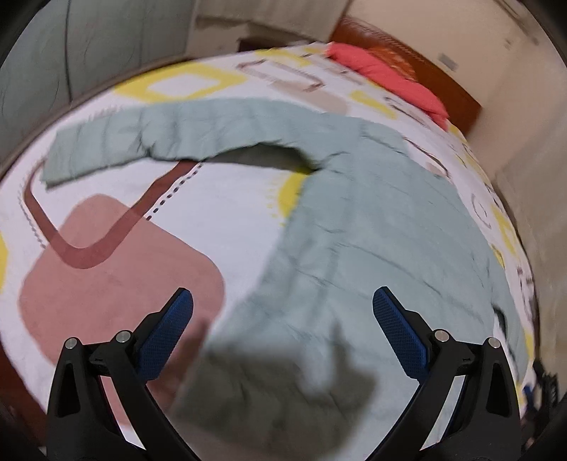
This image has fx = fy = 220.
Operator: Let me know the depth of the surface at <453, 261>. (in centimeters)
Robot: I'd estimate 27.3 cm.
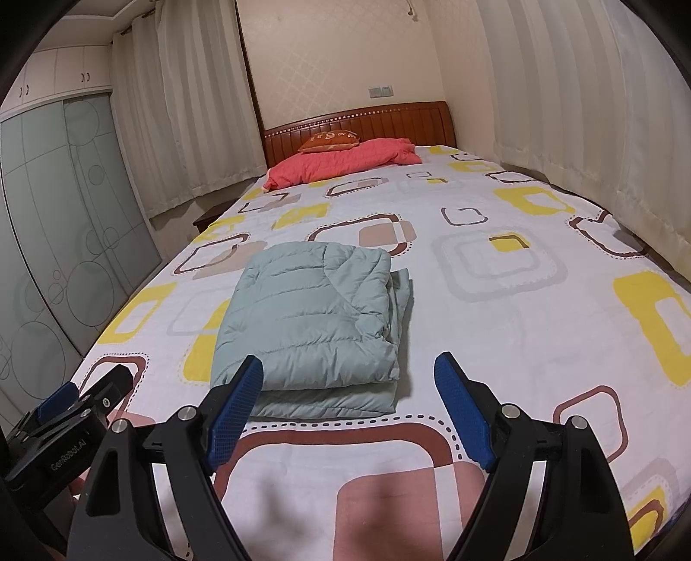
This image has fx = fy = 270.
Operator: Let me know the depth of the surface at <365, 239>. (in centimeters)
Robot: I'd estimate 60.1 cm.
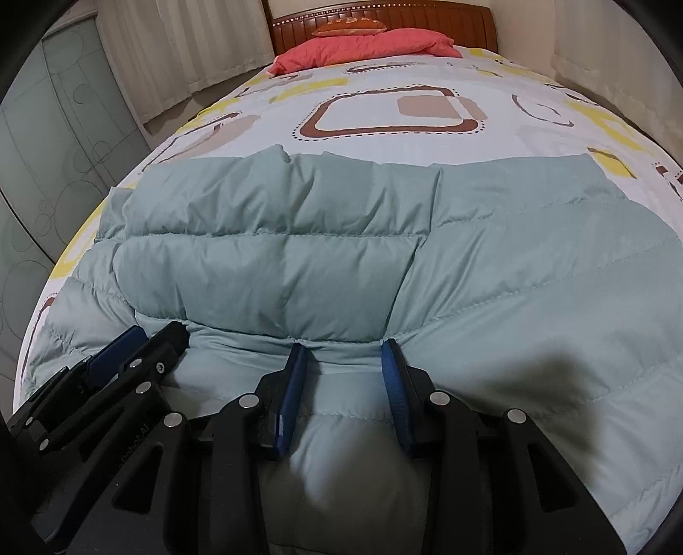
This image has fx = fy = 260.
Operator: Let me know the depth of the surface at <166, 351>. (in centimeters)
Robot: I'd estimate 10.5 cm.
